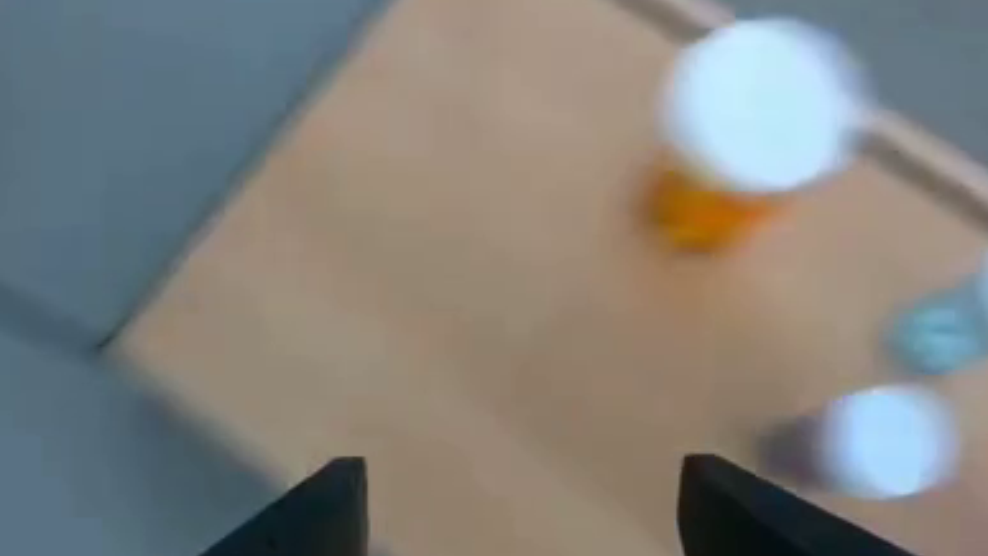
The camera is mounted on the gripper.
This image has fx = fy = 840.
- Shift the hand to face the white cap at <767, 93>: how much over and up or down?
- right: 0.065 metres, up: 0.045 metres
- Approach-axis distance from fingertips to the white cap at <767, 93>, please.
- about 0.120 metres
